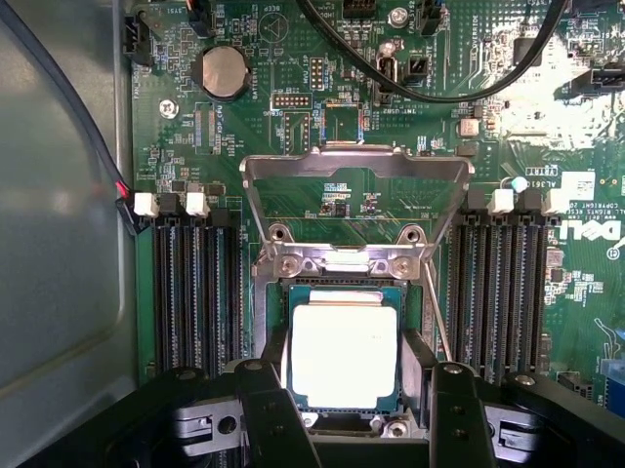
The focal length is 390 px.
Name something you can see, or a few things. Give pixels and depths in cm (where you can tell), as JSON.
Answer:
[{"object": "cpu", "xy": [344, 354], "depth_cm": 15.9}, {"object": "green motherboard", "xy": [488, 157], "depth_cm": 15.9}, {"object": "open socket", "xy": [342, 267], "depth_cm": 15.9}, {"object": "black cable", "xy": [433, 98]}]

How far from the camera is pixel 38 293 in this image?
0.385 ft

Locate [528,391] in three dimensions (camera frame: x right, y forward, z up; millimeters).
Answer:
(54, 94, -38)

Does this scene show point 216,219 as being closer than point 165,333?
Yes

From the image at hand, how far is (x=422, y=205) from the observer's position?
0.162 meters

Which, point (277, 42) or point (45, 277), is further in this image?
point (277, 42)

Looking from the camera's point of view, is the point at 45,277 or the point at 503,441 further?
the point at 45,277

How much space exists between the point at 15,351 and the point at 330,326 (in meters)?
0.105

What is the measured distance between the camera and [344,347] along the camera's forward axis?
0.520 feet

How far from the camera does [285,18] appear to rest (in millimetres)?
159

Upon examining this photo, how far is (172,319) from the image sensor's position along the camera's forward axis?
0.168 m

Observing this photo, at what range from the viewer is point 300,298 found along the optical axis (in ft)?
0.527

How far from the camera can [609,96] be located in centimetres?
15.5

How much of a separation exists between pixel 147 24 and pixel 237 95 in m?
0.050

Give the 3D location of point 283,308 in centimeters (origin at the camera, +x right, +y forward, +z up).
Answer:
(-1.2, 16.6, -3.0)

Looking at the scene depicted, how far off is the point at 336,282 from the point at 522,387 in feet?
0.262

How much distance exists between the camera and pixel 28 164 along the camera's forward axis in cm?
11.3

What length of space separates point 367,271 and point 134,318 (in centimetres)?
10.5
